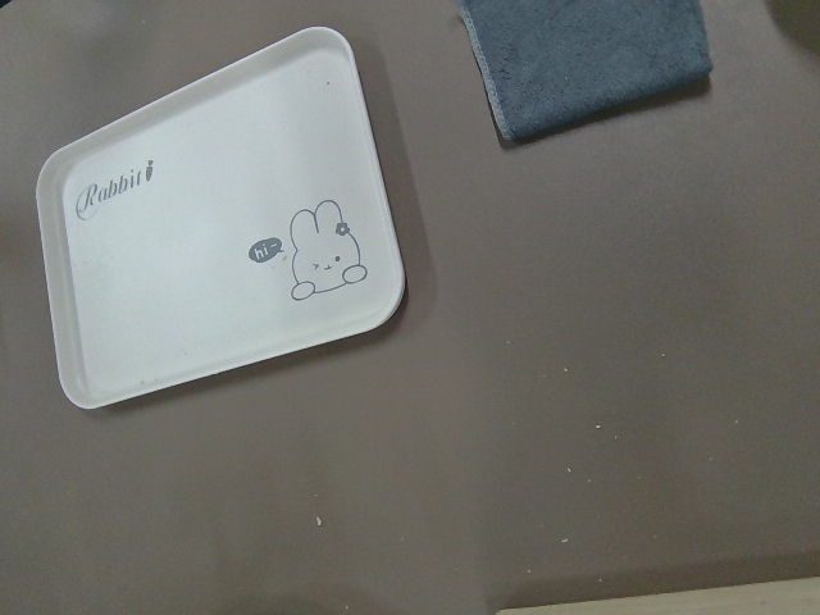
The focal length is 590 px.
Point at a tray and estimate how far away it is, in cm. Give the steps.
Pixel: (218, 231)
Edge pixels: (171, 94), (248, 363)
Size in pixels = √((248 − 171)² + (363 − 94)²) = 280 px
Actual size ≈ 22.4 cm
Distance = focal length × actual size / size in pixels = 590 × 22.4 / 280 = 47.2 cm
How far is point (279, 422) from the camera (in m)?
0.419
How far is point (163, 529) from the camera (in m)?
0.448
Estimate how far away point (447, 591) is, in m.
0.367
